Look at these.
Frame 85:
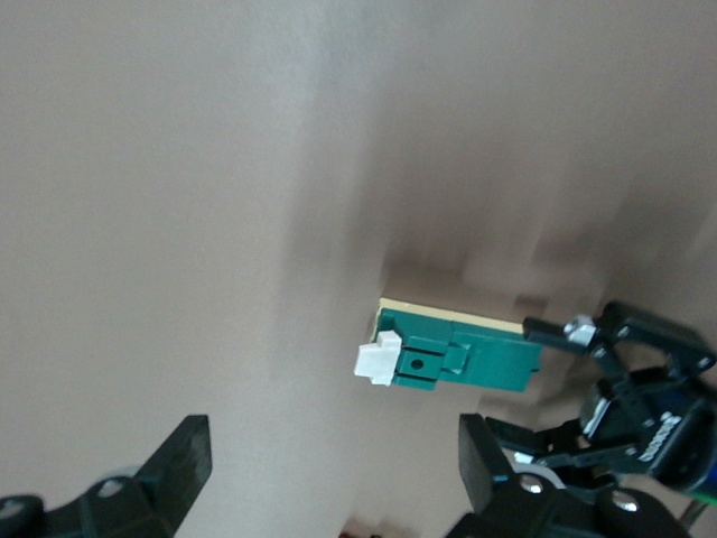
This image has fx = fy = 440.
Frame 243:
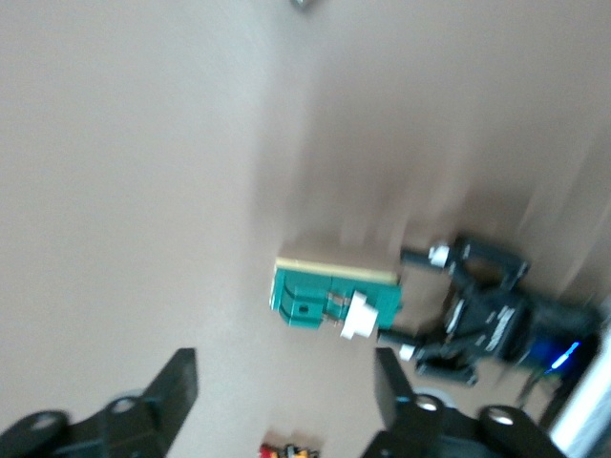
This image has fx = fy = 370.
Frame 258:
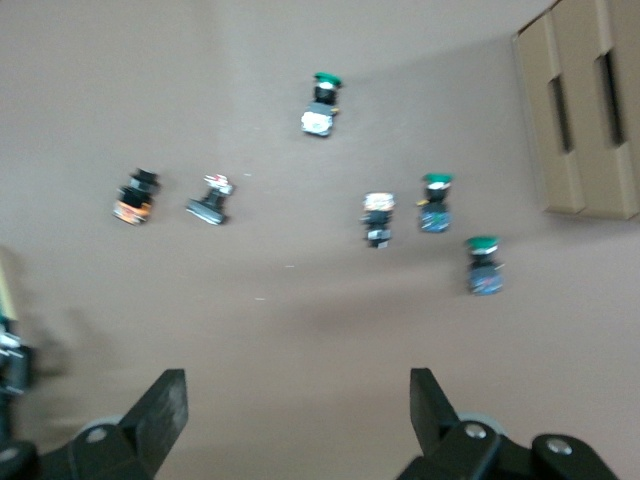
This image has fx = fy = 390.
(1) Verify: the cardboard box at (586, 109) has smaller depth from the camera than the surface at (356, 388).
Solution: Yep.
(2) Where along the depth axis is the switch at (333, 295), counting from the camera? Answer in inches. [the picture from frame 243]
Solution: 12.9 inches.
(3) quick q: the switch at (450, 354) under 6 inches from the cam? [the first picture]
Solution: Nope.
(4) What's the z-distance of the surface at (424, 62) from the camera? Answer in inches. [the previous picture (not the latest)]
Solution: 11.4 inches.
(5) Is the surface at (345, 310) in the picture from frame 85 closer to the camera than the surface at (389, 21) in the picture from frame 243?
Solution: Nope.
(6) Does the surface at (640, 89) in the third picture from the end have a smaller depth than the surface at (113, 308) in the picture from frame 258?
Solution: Yep.
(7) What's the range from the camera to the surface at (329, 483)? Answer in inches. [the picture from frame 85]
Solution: 15.7 inches.
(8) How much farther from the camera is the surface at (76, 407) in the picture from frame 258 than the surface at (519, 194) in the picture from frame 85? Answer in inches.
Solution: 12.6 inches.
